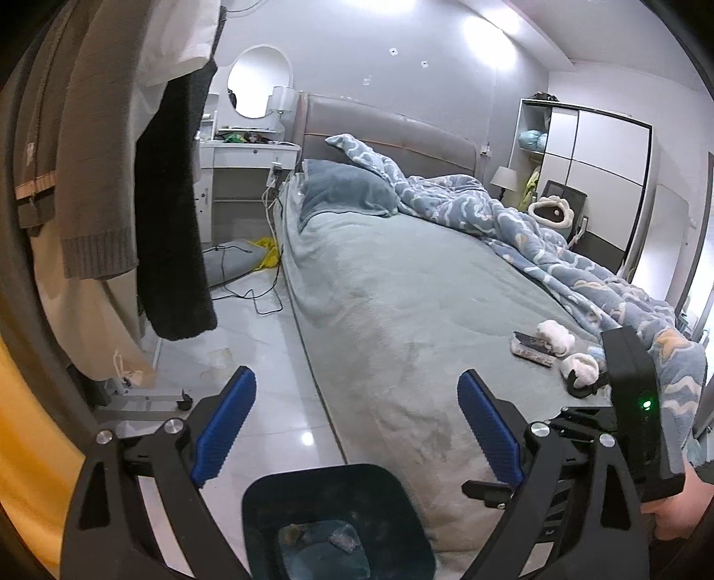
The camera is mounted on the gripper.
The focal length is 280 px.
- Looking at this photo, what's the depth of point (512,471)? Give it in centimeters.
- 5.8 centimeters
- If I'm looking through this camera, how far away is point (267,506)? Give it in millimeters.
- 314 millimeters
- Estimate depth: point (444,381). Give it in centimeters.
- 32.2 centimeters
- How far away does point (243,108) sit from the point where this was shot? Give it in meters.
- 1.337 meters
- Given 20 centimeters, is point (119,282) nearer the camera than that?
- No
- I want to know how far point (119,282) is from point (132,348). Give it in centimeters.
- 11.6 centimeters
